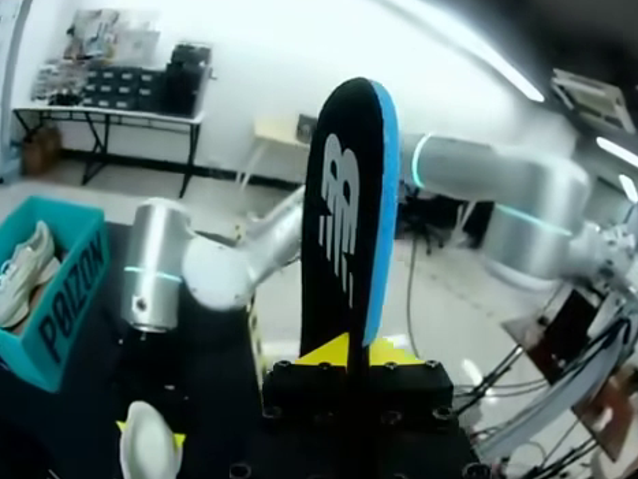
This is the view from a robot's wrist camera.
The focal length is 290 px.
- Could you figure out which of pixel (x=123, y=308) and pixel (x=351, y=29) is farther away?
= pixel (x=351, y=29)
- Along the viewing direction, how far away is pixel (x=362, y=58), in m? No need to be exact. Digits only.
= 2.6
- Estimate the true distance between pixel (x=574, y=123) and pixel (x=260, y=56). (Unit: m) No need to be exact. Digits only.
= 4.8
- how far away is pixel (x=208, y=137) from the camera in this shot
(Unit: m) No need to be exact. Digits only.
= 2.7
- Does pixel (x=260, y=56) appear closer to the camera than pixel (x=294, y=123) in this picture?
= yes
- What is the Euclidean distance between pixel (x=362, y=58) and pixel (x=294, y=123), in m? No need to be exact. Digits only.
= 1.0
